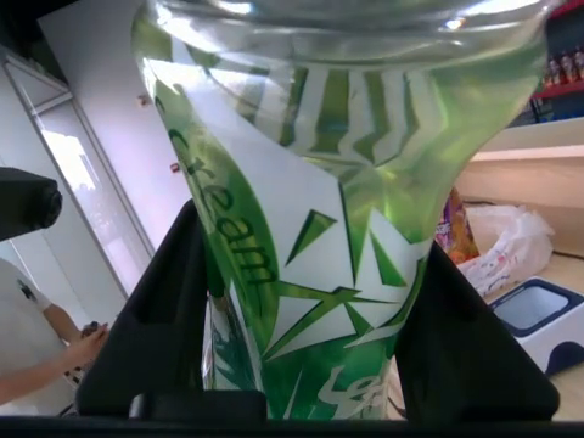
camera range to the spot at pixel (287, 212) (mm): 73
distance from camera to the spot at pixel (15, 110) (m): 2.551
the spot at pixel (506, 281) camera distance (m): 0.664
